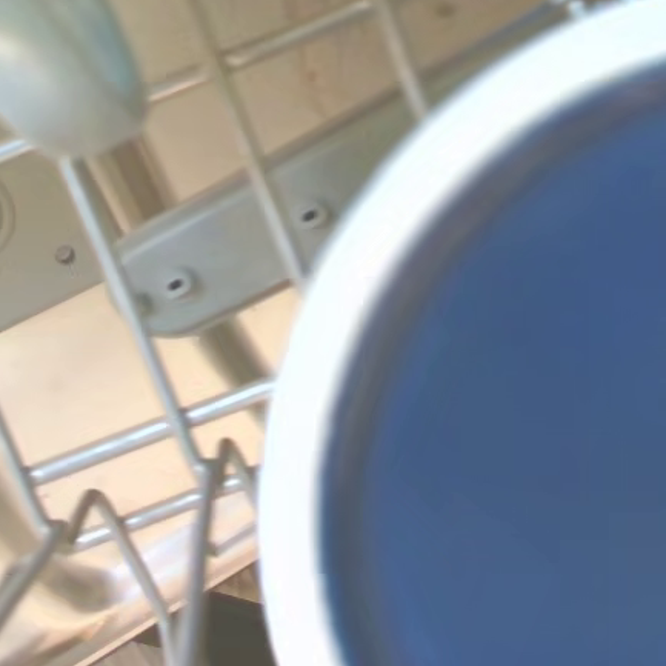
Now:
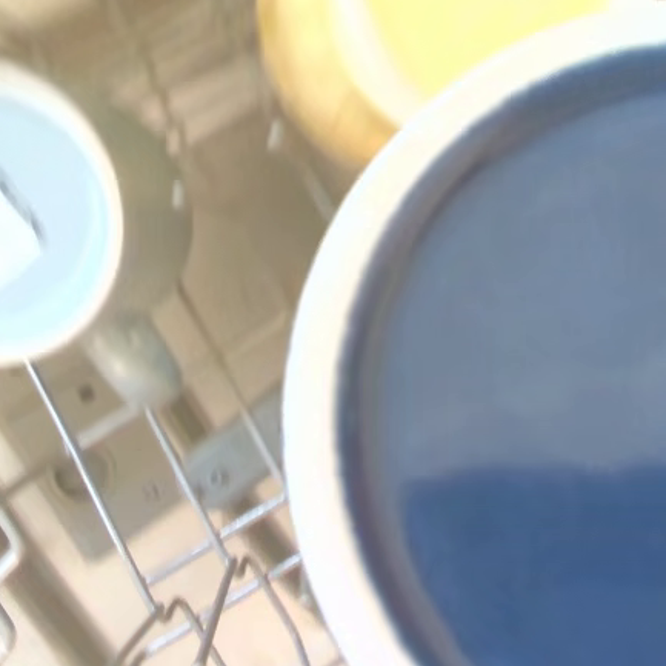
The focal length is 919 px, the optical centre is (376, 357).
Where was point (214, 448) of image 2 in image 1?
[182, 228]
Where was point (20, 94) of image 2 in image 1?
out of view
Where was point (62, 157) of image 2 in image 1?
out of view
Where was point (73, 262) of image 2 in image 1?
out of view
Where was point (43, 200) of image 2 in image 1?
out of view
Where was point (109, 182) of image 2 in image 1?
out of view
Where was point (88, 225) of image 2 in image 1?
out of view
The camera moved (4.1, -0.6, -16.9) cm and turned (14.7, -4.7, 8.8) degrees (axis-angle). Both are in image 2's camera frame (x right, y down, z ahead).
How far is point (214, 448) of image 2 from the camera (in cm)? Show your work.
Match in image 1: (182, 228)
Lens distortion: small
Corrected for the turn = (182, 228) rotated by (-14.7, 4.7, -8.8) degrees = (260, 490)
Parallax in x = 260 - 214 = 46 px
Pixels from centre = 260 - 376 = -116 px
Depth = (focal length * move right - pixels from centre * move ahead) / parallax = (919 * 4.1 - (-116) * (-16.9)) / 46 = (3767.9 - 1960.4) / 46 = 1807.5 / 46 = 39.3 cm
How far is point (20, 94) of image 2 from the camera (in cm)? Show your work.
Match in image 1: out of view, so can't triangulate
Depth ~ 23.3 cm
